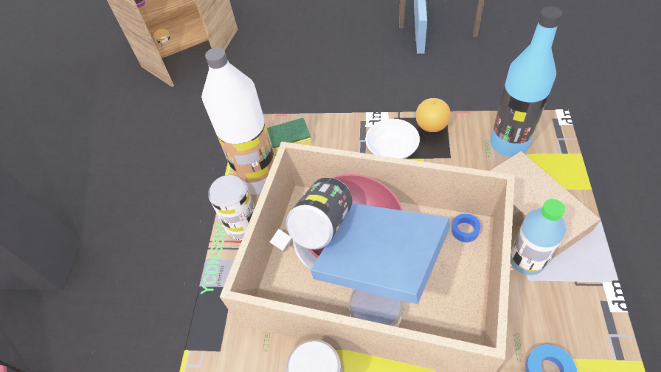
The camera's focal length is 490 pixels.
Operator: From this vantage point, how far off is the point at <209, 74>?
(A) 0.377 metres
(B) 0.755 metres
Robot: (B)
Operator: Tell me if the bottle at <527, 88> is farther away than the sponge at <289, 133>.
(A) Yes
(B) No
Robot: (B)
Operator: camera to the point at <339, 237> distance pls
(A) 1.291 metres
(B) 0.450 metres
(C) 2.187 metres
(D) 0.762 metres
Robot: (D)
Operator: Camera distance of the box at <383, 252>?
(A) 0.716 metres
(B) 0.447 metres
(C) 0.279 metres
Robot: (A)
